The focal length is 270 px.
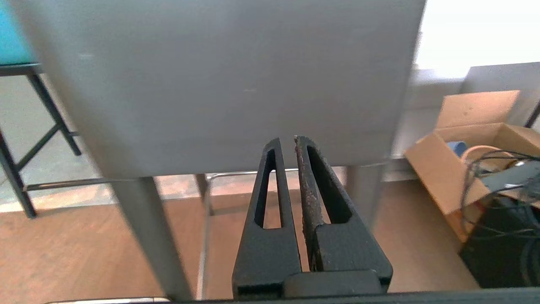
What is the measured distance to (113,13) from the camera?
0.778 feet

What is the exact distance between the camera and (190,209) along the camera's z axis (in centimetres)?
101.0

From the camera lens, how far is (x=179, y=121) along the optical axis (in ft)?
0.993

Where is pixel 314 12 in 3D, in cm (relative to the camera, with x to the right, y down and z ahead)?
(4.1, -13.4, 26.0)

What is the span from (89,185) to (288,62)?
3.859 ft

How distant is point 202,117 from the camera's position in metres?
0.304

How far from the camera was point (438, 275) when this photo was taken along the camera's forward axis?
2.567 feet

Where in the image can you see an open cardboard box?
(472, 144)

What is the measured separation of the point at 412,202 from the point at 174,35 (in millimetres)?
1005

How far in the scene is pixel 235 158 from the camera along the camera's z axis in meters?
0.340

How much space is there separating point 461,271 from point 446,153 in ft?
1.143

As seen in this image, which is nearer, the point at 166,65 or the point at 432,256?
the point at 166,65

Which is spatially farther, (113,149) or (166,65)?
(113,149)

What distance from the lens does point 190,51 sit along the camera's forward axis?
26.3cm

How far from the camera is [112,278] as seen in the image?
0.815m

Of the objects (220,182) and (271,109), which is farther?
(220,182)

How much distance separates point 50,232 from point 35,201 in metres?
0.216

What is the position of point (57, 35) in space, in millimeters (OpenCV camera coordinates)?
(-191, -104, 241)
